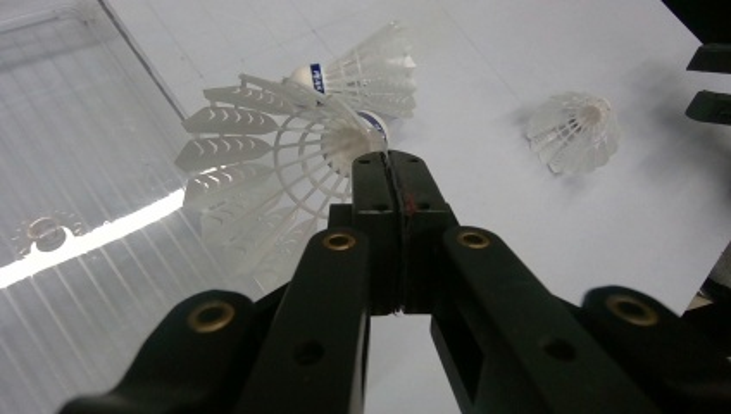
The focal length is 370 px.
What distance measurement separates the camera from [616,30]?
15.13 inches

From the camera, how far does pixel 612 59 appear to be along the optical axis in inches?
14.48

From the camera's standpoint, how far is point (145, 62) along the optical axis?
0.233 meters

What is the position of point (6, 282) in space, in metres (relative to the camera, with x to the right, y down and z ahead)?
(-0.174, 0.035, 0.178)

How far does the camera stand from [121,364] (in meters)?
0.180

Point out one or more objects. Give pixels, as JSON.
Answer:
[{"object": "shuttlecock", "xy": [285, 164]}]

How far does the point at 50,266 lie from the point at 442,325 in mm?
203

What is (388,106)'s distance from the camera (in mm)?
239

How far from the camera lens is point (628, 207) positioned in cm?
31.1

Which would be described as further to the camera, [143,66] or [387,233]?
[143,66]

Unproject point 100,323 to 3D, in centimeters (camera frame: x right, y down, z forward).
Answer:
(-13.2, 5.7, 18.3)

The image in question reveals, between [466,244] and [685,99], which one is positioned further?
[685,99]

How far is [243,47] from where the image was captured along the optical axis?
256 millimetres

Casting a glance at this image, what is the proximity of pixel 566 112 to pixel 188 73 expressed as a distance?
0.297 metres

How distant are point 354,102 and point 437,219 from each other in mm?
173

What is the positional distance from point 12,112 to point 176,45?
9.7 cm

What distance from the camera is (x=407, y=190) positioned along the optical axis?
97 millimetres

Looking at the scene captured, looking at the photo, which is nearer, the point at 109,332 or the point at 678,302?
the point at 109,332
